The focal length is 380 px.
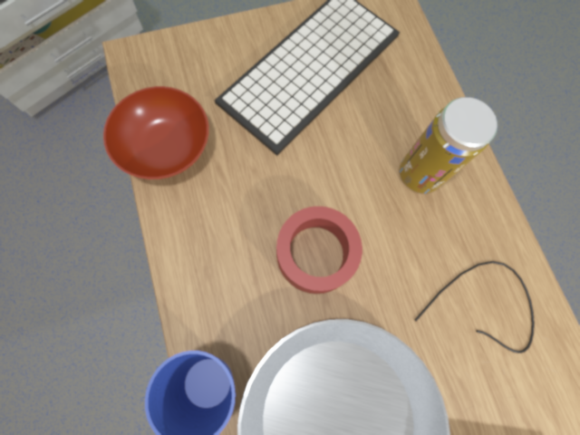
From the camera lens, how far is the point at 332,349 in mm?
484

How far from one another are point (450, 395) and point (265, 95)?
19.17 inches

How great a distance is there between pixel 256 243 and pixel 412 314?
23.4cm

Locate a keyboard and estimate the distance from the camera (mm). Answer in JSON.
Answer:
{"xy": [306, 72], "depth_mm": 586}

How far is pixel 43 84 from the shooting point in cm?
135.2

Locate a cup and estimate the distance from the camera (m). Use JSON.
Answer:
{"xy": [190, 395], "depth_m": 0.463}

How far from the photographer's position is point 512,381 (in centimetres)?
48.6

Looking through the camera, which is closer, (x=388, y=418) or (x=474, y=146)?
(x=474, y=146)

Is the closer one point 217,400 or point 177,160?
point 217,400

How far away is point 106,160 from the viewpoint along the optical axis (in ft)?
4.78

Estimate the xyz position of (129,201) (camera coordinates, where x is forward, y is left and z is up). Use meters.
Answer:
(1.413, 0.606, 0.060)

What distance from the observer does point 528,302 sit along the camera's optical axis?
1.685 feet

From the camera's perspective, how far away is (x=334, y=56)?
0.60 metres

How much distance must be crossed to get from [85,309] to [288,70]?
1143mm

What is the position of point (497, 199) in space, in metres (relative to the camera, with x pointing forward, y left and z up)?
(0.556, -0.308, 0.026)

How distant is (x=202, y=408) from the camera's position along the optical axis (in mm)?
457

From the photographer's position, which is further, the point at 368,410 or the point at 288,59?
the point at 288,59

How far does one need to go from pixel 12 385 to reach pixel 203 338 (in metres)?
1.15

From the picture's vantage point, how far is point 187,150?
55.4 cm
